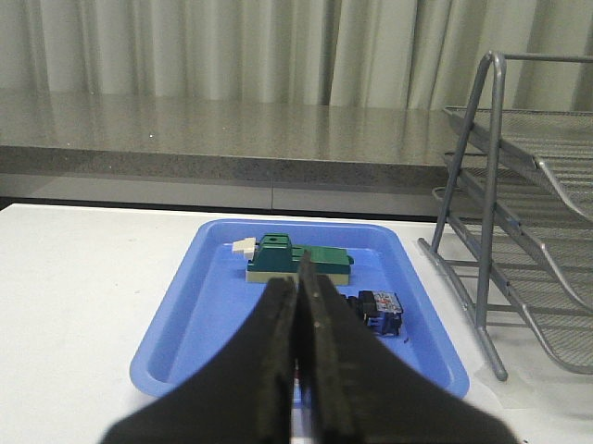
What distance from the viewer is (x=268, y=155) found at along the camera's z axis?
0.73 m

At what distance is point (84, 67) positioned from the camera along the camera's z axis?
4.408ft

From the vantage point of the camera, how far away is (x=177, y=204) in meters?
0.75

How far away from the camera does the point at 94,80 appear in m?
1.34

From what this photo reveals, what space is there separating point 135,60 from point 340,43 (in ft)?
1.97

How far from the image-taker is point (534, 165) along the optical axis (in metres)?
0.37

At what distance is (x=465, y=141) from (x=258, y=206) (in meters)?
0.36

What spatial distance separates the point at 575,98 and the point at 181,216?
1.18 meters

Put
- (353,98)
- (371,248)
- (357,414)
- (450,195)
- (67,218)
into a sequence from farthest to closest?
1. (353,98)
2. (67,218)
3. (371,248)
4. (450,195)
5. (357,414)

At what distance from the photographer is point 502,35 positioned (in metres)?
1.28

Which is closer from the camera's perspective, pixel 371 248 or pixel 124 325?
pixel 124 325

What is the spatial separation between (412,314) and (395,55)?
0.99 m

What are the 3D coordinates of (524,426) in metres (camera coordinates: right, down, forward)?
(0.176, 0.175, 0.355)

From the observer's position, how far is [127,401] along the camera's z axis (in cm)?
36.2

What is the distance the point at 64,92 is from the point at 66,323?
40.92 inches

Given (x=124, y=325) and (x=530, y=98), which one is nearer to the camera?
(x=124, y=325)

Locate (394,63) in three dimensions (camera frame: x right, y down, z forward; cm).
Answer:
(27.4, -39.1, 129.0)

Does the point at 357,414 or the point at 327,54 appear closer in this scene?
the point at 357,414

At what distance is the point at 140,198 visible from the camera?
74.7 cm

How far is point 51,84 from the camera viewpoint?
1.31 metres

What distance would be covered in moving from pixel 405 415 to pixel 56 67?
4.861ft

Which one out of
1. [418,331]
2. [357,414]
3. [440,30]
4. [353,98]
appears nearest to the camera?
[357,414]

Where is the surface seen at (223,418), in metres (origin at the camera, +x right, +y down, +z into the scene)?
(-0.010, 0.029, 0.061)
